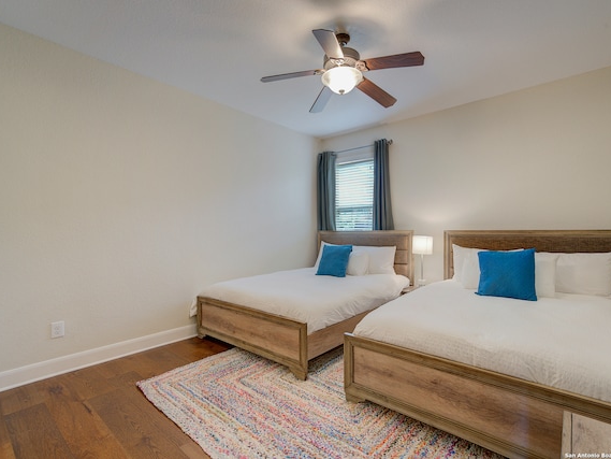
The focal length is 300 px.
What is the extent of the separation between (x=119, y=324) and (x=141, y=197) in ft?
3.95

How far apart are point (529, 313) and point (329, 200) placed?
3180 millimetres

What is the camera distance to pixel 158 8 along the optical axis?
2073mm

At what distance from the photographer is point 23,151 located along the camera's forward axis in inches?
93.7

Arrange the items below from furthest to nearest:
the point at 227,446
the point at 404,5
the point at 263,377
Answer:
the point at 263,377 → the point at 404,5 → the point at 227,446

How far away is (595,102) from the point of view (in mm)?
2769

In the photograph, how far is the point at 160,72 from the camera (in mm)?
2936

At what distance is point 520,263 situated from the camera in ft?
7.84

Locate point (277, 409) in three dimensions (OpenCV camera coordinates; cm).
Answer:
(-18, 117, 200)

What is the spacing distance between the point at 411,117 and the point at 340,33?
2.08m

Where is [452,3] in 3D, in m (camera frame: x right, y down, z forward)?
(0.96, -1.47, 1.96)

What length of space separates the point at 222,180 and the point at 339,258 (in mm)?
1688

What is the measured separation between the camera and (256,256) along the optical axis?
160 inches

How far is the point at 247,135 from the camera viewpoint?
3.94m

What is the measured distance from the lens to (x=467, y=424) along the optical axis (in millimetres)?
1569

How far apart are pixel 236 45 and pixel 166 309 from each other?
101 inches

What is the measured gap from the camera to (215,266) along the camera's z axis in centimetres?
361

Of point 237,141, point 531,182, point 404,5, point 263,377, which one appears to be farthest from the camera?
point 237,141

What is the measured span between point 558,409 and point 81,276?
3.35m

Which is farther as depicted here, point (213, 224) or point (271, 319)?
point (213, 224)

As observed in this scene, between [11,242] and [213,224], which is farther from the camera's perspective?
[213,224]

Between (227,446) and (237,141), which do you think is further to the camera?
(237,141)

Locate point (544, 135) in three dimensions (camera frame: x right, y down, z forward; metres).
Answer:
(2.44, -0.95, 3.03)
